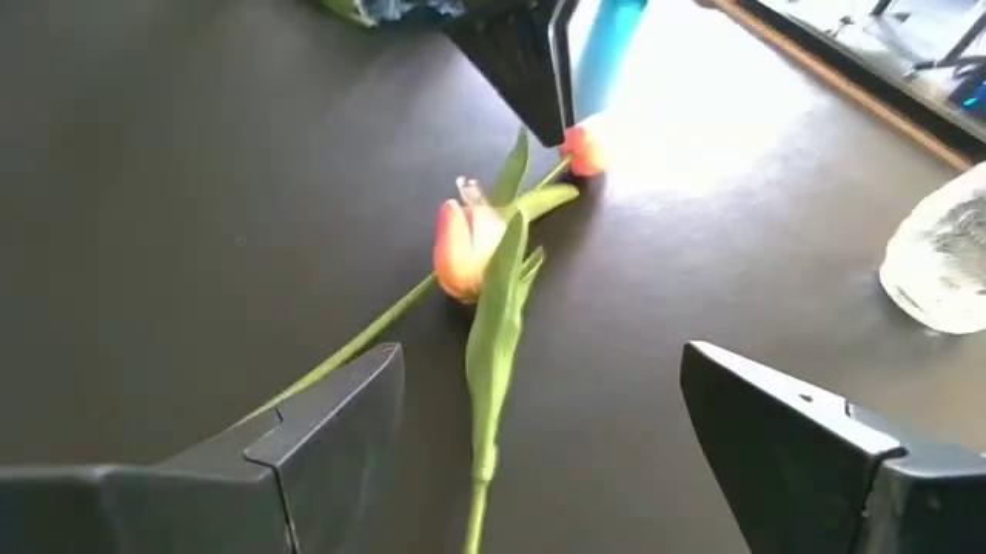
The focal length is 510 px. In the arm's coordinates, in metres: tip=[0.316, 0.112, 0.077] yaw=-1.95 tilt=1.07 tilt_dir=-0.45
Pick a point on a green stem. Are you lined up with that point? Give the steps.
Green stem: pixel (478, 513)
Where the gripper would land, going straight down: (499, 504)
Gap right in the image ≈ -0.008 m
Gap up in the image ≈ -0.004 m
Image right, in the arm's axes = (cos(yaw), sin(yaw)) = (cos(-1.95), sin(-1.95)) = (-0.370, -0.929)
Image up, in the arm's axes = (-sin(yaw), cos(yaw)) = (0.929, -0.370)
Move = gap right × image right + gap up × image up = -0.008 × (-0.370, -0.929) + (-0.004) × (0.929, -0.370) = (-0.001, 0.009) m
New position = tip + move = (0.316, 0.112) + (-0.001, 0.009) = (0.315, 0.121) m
Length of the move = √((-0.001)² + 0.009²) = 0.009 m
Lined up (within 0.02 m)? 0.009 < 0.02, so yes
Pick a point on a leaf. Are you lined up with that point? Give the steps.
Leaf: pixel (501, 194)
Where the gripper would land, going straight down: (499, 504)
Gap right in the image ≈ -0.002 m
Gap up in the image ≈ 0.156 m
Image right, in the arm's axes = (cos(yaw), sin(yaw)) = (cos(-1.95), sin(-1.95)) = (-0.370, -0.929)
Image up, in the arm's axes = (-sin(yaw), cos(yaw)) = (0.929, -0.370)
Move = gap right × image right + gap up × image up = -0.002 × (-0.370, -0.929) + 0.156 × (0.929, -0.370) = (0.146, -0.056) m
New position = tip + move = (0.316, 0.112) + (0.146, -0.056) = (0.462, 0.056) m
Length of the move = √(0.146² + (-0.056)²) = 0.156 m
Lined up (within 0.02 m)? 0.156 ≥ 0.02, so no
